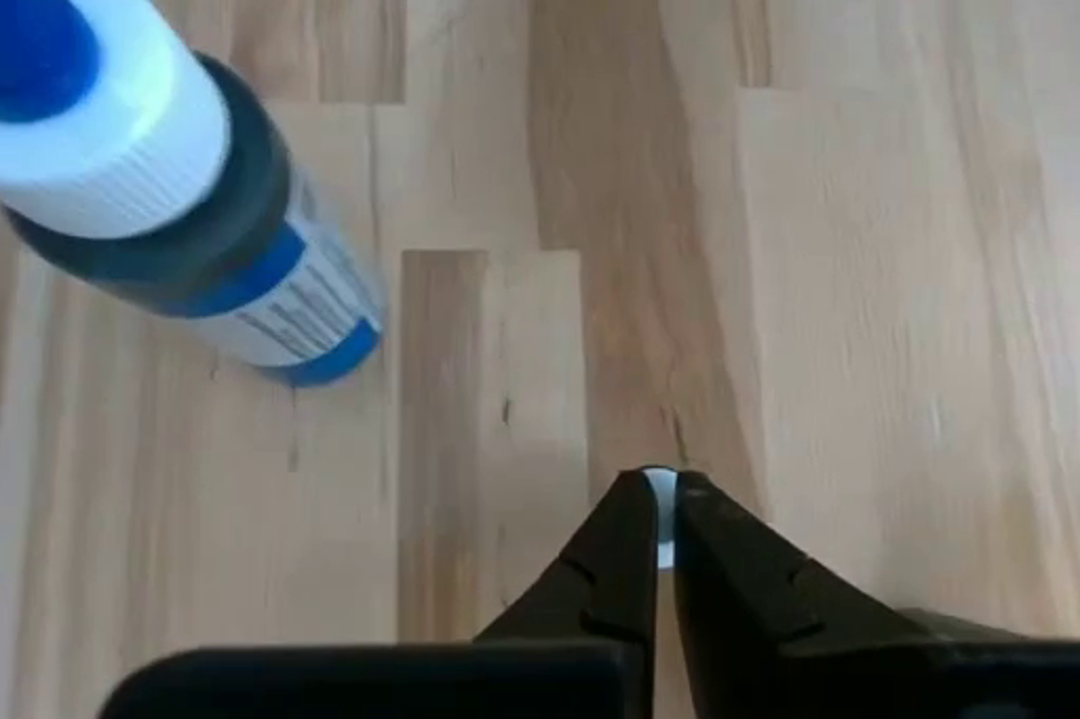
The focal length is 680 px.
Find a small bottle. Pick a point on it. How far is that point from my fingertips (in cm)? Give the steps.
Where the fingertips would meet: at (666, 496), depth ≈ 10.9 cm
Small bottle: at (100, 125), depth ≈ 6.8 cm
Forward = object depth − fingertip depth = 6.8 − 10.9 = -4.1 cm
Right of the fingertips ≈ -6.1 cm
Down from the fingertips ≈ -4.4 cm
Distance = √(forward² + right² + down²) = √((-4.1)² + (-6.1)² + (-4.4)²) = 8.6 cm
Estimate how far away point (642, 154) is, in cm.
17.5
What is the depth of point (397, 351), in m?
0.16
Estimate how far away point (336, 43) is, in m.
0.17
